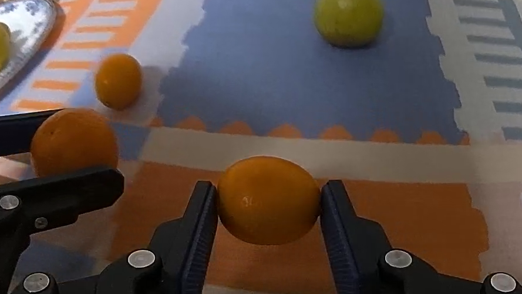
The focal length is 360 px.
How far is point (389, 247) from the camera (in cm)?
8.2
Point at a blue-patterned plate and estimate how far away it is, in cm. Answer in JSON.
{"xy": [29, 18], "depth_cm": 32.3}
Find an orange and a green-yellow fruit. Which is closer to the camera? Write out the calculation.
Orange: pixel (268, 199), depth ≈ 10.7 cm
Green-yellow fruit: pixel (349, 7), depth ≈ 22.7 cm
Comparison: 10.7 < 22.7
Closer: orange
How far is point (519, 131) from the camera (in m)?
0.183
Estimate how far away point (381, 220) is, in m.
0.157
